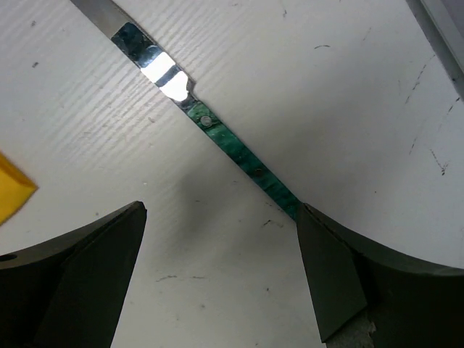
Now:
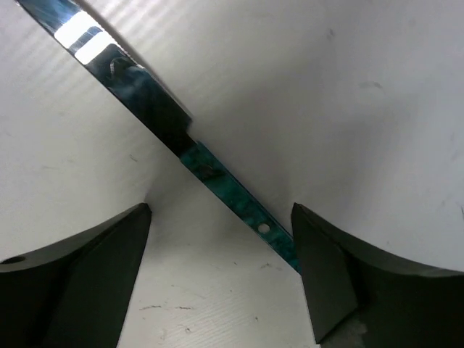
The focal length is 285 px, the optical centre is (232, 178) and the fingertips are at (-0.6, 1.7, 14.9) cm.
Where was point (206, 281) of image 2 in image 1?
[216, 242]
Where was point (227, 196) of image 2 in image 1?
[224, 144]
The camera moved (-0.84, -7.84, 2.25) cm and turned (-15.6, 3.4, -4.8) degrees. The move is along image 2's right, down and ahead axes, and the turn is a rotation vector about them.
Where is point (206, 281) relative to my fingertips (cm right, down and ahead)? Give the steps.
Same point in image 1: (216, 242)
Lens distortion: small
With the camera's turn undone = (216, 242) rotated by (15.6, -3.4, 4.8) degrees = (197, 161)
Parallax in y = 161 - 281 = -120 px
Pixels from centre = 161 - 178 = -17 px
Depth = (focal length * move down - pixels from centre * move ahead) / parallax = (285 * (-7.84) - (-17) * 2.25) / (-120) = (-2234.4 - (-38.25)) / (-120) = -2196.15 / (-120) = 18.3 cm
Right of the camera = (x - centre x) * depth / focal length = (206 - 232) * 18.3 / 285 = -1.7 cm
Down from the camera = (y - centre y) * depth / focal length = (281 - 178) * 18.3 / 285 = 6.6 cm
From the fingertips = (right, down, depth) - fingertips = (-1.7, 6.6, 18.3) - (-0.6, 1.7, 14.9) = (-1.1, 4.9, 3.4) cm
Between the fingers? no
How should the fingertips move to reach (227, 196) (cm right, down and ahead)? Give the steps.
Same point in image 1: (224, 144)
Lens distortion: small
With the camera's turn undone = (224, 144) rotated by (15.6, -3.4, 4.8) degrees = (212, 59)
Parallax in y = 59 - 196 = -137 px
Pixels from centre = 59 - 178 = -119 px
Depth = (focal length * move down - pixels from centre * move ahead) / parallax = (285 * (-7.84) - (-119) * 2.25) / (-137) = (-2234.4 - (-267.75)) / (-137) = -1966.65 / (-137) = 14.4 cm
Right of the camera = (x - centre x) * depth / focal length = (227 - 232) * 14.4 / 285 = -0.3 cm
Down from the camera = (y - centre y) * depth / focal length = (196 - 178) * 14.4 / 285 = 0.9 cm
From the fingertips = (right, down, depth) - fingertips = (-0.3, 0.9, 14.4) - (-0.6, 1.7, 14.9) = (0.3, -0.8, -0.5) cm
Between the fingers? yes
